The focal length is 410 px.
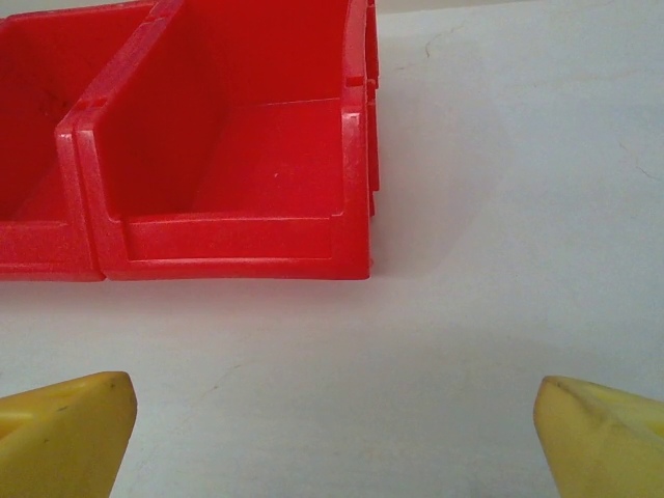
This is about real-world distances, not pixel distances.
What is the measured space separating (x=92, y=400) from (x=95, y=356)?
128 millimetres

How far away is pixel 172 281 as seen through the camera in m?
0.210

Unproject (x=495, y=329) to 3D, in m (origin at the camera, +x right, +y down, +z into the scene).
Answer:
(0.069, 0.034, 0.170)

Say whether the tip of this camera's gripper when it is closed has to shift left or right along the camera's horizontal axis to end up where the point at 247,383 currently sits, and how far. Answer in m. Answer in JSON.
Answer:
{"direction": "left", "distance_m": 0.036}

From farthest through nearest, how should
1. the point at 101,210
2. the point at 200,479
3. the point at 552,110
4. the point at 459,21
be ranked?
the point at 459,21 > the point at 552,110 > the point at 101,210 > the point at 200,479

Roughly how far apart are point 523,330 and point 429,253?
0.179ft

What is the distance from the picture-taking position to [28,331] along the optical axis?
8.02 inches

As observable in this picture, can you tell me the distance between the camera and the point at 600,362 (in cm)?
15.6

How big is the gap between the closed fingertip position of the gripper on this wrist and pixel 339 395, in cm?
7.3

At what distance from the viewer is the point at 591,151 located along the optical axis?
22.8 cm

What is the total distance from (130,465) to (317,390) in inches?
3.07

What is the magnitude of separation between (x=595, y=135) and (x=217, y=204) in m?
0.225

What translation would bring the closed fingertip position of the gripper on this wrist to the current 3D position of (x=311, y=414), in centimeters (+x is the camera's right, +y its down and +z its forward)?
(-0.9, 3.1, 6.6)

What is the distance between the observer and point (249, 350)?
0.180 metres

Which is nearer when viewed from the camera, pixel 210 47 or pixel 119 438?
pixel 119 438

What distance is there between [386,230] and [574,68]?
0.194m

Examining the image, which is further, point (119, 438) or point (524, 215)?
point (524, 215)

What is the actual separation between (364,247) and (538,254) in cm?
9.0

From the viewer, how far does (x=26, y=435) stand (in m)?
0.065

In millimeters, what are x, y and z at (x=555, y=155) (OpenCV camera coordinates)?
(128, -53, 230)

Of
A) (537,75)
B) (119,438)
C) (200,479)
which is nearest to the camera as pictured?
(119,438)

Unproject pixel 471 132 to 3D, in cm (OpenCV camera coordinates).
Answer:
(8.8, -7.2, 25.2)

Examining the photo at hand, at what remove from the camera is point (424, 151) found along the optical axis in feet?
0.806

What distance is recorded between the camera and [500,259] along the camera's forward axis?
0.191m

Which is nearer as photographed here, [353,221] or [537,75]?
[353,221]

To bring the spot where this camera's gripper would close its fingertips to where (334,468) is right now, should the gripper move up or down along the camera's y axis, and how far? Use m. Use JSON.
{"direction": "down", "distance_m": 0.046}

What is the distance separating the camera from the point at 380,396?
16.0 centimetres
